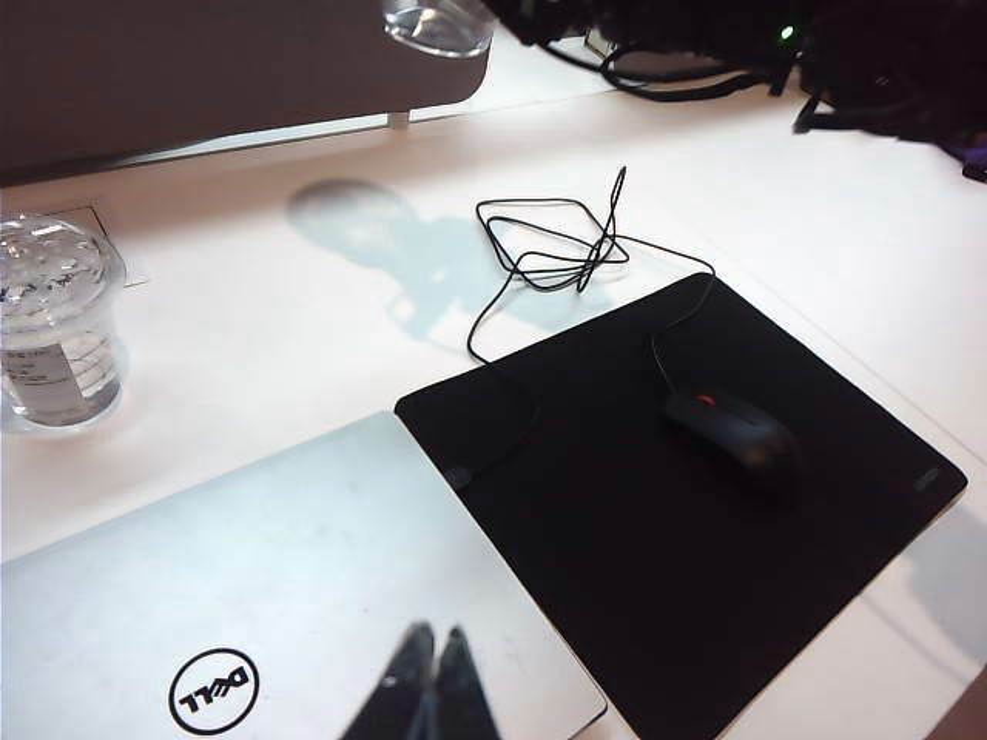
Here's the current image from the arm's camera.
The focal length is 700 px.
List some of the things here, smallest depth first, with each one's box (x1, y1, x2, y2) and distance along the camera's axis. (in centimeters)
1. silver Dell laptop: [2, 413, 606, 740]; 37.4 cm
2. black mouse pad: [396, 274, 965, 740]; 44.1 cm
3. black computer mouse: [663, 392, 803, 501]; 49.5 cm
4. dark desk divider panel: [0, 0, 486, 183]; 54.9 cm

